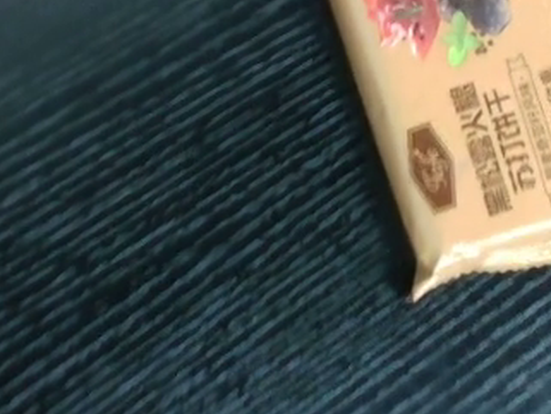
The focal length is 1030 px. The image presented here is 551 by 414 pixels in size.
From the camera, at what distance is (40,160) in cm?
26.0

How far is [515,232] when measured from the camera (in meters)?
0.248

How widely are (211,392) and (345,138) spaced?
2.88 inches

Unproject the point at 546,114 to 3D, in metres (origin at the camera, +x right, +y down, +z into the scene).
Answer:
(0.066, -0.022, 0.253)

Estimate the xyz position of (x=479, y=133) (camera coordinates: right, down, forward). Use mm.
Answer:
(49, -18, 251)

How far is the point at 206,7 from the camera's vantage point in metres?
0.268

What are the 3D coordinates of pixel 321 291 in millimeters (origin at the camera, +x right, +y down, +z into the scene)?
(12, 21, 262)

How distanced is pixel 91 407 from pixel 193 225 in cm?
5.2

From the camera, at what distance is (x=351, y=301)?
263mm

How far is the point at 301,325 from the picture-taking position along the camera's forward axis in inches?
10.28

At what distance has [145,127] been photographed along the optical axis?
0.863 feet

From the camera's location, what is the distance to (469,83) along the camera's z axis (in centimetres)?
25.2

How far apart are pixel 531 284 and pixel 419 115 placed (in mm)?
55

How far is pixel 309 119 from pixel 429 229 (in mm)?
44

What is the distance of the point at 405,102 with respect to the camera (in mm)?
251

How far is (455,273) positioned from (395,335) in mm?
24

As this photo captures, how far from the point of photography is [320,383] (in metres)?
0.260
